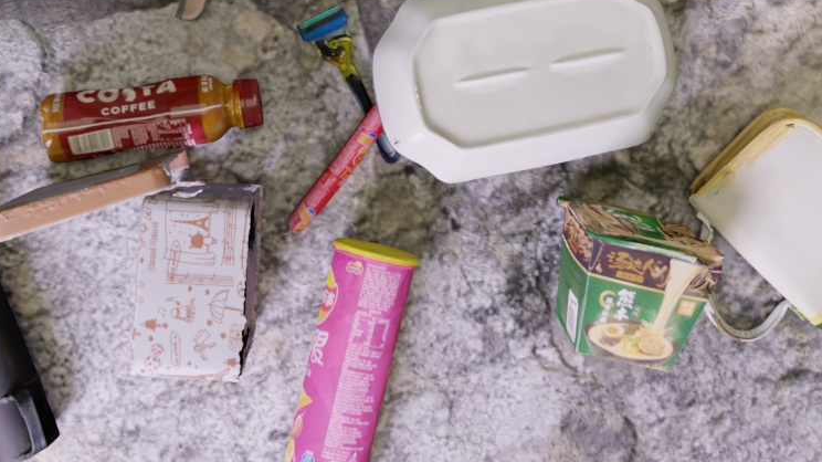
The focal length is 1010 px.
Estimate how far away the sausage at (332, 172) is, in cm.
84.3
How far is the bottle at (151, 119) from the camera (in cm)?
82.9
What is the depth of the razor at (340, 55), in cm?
85.5
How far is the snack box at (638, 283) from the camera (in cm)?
82.0
